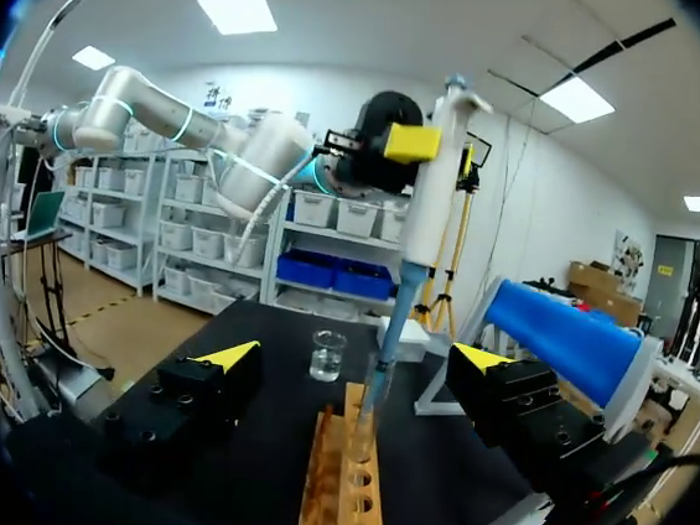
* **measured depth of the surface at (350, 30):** 1.51 m
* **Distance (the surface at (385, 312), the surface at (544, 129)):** 2.78 m
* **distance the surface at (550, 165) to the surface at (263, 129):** 3.31 m
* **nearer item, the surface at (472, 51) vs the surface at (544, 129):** the surface at (472, 51)
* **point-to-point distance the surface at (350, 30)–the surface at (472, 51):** 1.01 m
